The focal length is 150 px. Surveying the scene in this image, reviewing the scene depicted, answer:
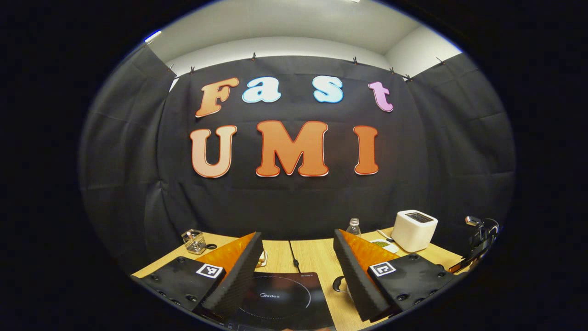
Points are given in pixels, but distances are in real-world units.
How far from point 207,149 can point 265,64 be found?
2.514ft

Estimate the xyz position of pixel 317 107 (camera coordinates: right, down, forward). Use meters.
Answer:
(0.134, -0.373, 0.747)

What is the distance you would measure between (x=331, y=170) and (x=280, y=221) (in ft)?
1.323

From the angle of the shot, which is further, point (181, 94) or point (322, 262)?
point (181, 94)

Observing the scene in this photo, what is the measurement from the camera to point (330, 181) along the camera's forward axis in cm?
71.9

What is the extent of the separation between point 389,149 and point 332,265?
2.434 ft

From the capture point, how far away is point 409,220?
408 mm

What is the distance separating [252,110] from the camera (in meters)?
0.743

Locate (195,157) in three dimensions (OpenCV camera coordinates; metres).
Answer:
(-0.559, -0.057, 0.709)

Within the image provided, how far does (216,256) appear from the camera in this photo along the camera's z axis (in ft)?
0.276

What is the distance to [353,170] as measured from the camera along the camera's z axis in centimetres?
71.8

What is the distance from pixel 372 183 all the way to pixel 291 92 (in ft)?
2.429

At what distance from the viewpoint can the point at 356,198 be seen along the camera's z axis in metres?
0.713

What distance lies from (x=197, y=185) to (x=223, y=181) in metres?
0.186

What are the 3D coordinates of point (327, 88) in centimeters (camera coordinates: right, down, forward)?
(21.2, -53.9, 76.5)

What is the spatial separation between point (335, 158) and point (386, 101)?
0.619 m

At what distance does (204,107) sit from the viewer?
0.737 m

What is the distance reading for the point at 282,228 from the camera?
72.6 cm

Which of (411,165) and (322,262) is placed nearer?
(322,262)

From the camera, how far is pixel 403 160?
716mm

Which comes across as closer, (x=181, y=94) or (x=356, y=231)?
(x=356, y=231)
